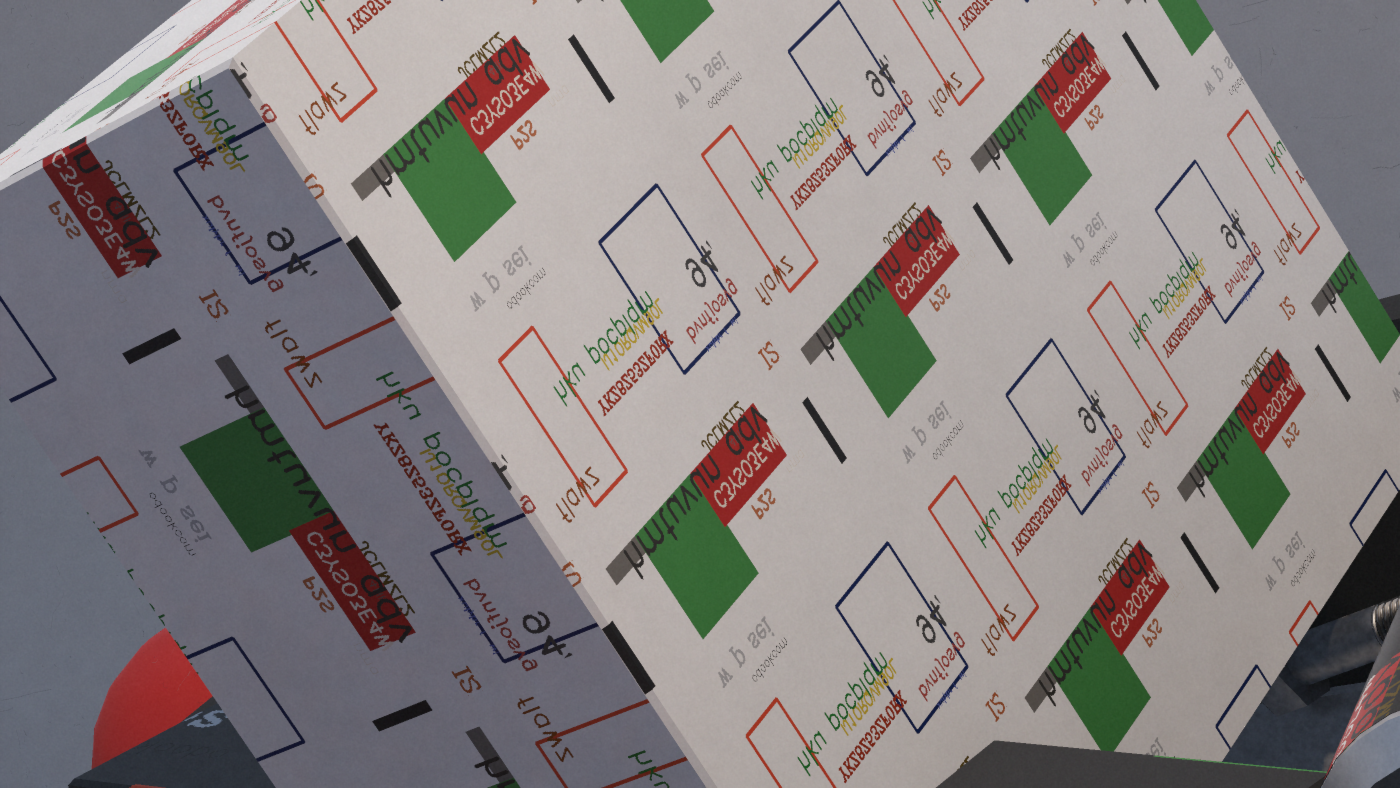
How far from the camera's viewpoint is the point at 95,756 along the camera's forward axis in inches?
37.43

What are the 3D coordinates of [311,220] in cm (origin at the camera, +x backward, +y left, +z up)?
(-56.3, 4.6, 2.1)

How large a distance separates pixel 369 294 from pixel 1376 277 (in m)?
0.539

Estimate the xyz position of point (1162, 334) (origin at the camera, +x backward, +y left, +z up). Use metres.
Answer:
(-0.685, -0.067, 0.009)

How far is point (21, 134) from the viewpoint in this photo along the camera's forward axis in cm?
131.5

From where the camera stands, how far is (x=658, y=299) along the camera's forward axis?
602 millimetres

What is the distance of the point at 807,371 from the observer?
2.034ft

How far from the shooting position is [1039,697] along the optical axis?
2.082 feet

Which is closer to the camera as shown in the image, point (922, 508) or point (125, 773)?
point (922, 508)

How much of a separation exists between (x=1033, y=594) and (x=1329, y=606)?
152 mm

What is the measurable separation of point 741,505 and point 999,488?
0.182 feet

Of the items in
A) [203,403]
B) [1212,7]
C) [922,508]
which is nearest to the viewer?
[203,403]

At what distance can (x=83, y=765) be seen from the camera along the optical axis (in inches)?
56.08

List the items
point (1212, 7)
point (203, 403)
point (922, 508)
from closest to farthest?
point (203, 403)
point (922, 508)
point (1212, 7)

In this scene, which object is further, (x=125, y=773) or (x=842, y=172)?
(x=125, y=773)

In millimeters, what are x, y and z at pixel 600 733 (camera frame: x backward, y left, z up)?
(-583, 12, -42)

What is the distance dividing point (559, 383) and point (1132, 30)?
157 mm

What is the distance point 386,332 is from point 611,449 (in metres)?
0.036

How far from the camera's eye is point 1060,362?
26.13 inches

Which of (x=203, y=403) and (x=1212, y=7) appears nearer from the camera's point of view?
(x=203, y=403)

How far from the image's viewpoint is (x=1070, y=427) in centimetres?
66.0

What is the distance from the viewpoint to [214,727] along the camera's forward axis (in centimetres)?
69.6

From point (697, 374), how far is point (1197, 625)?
10.2 cm
